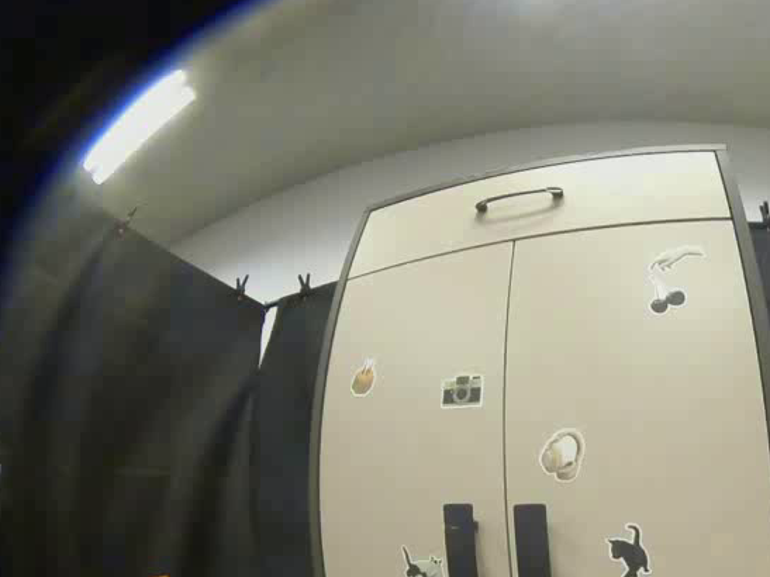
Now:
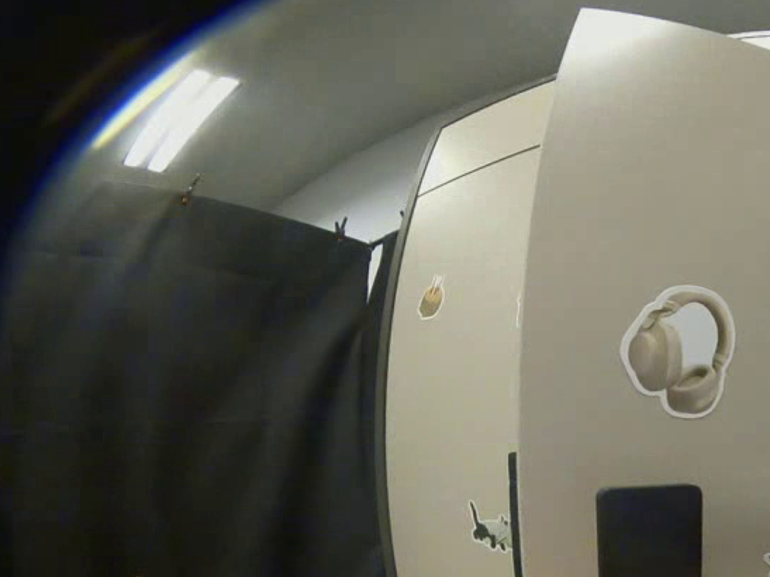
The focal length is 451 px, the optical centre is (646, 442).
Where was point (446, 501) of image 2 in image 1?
[379, 547]
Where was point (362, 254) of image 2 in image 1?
[257, 314]
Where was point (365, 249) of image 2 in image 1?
[260, 310]
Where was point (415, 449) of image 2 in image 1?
[349, 504]
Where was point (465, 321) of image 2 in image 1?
[392, 402]
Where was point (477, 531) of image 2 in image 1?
[410, 570]
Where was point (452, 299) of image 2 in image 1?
[382, 381]
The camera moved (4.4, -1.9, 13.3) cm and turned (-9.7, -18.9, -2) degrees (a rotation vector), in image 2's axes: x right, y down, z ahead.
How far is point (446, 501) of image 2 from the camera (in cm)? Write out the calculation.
In image 1: (379, 547)
Lens distortion: too large to triangulate
Depth by eye ≈ 40.0 cm
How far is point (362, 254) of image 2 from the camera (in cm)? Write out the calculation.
In image 1: (257, 314)
Lens distortion: too large to triangulate
Depth by eye ≈ 106.8 cm
